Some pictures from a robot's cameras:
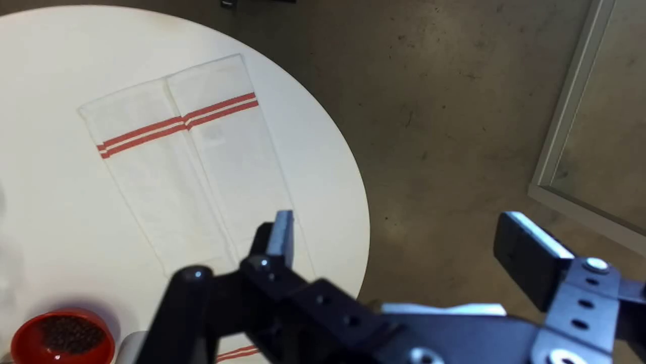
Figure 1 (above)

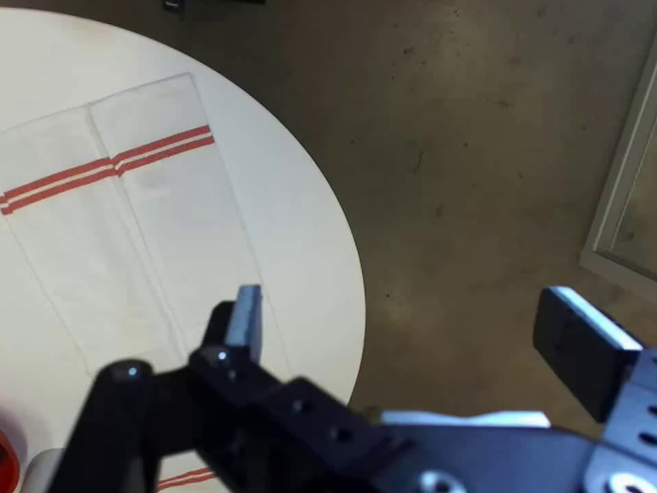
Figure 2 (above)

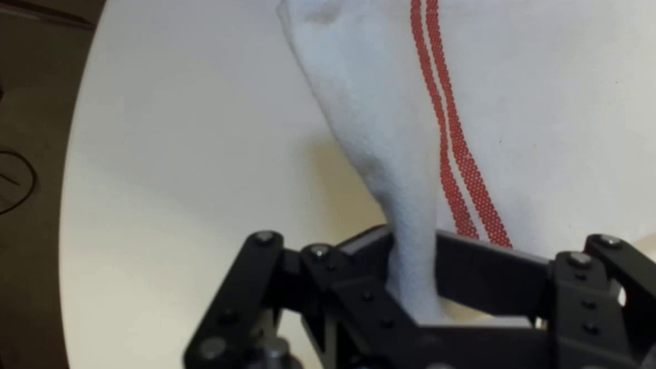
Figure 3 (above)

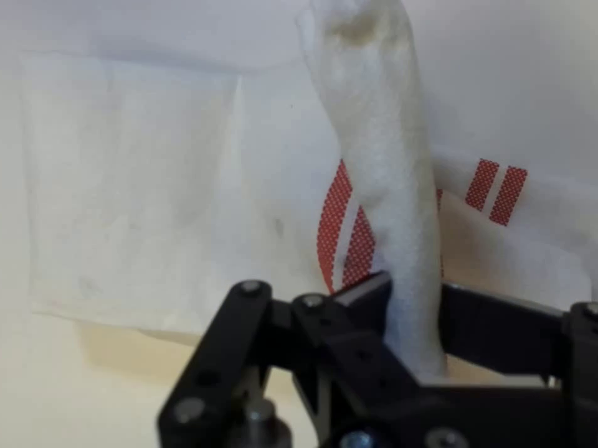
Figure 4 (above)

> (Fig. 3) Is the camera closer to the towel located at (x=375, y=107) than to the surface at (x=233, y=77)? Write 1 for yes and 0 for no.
1
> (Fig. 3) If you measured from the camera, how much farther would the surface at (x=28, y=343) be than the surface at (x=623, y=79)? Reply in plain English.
By about 93.1 centimeters.
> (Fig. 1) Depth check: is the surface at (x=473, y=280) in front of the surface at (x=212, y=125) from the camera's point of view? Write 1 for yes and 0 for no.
0
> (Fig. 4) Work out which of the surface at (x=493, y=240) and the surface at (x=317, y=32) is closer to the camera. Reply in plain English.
The surface at (x=317, y=32) is closer.
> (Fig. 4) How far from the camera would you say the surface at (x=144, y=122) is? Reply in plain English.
Around 26.8 centimeters.
